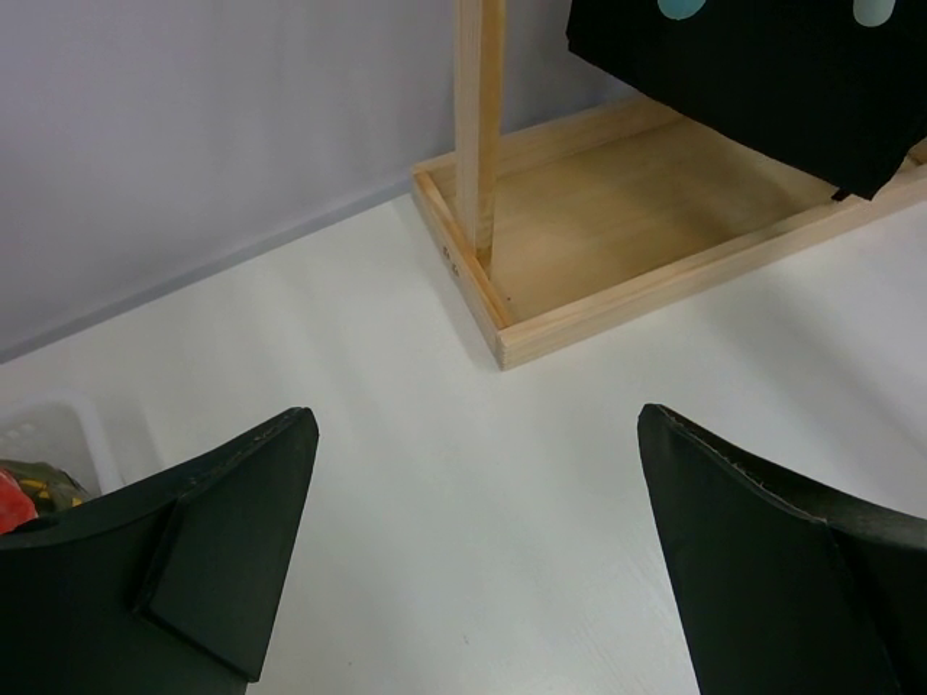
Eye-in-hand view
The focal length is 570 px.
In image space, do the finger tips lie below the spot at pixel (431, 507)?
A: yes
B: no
B: no
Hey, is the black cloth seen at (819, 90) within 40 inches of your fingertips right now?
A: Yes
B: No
A: Yes
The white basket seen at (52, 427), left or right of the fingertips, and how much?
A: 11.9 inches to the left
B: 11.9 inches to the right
A: 11.9 inches to the left
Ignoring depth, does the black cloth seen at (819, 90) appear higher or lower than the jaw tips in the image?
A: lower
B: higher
B: higher
